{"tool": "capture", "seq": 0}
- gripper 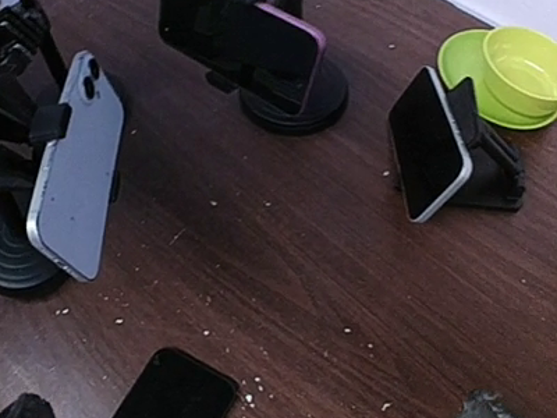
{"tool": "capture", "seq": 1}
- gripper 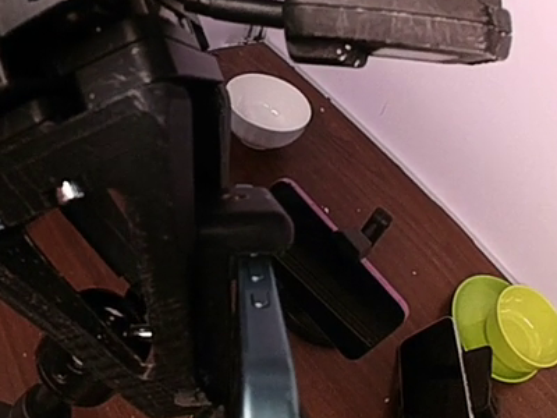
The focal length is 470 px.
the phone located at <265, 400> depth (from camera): 6.6 centimeters.
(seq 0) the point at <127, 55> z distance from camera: 51.8 centimeters.
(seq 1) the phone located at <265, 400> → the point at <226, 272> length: 4.1 centimeters.
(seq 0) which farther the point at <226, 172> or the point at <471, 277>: The point at <226, 172>.
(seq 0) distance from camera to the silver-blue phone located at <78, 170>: 27.4 centimeters.
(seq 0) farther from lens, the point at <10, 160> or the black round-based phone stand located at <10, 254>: The black round-based phone stand located at <10, 254>.
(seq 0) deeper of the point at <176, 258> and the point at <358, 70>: The point at <358, 70>.
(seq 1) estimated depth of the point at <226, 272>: 10.3 centimeters.
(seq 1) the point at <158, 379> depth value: 10.2 centimeters.
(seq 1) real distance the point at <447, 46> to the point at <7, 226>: 9.9 centimeters.
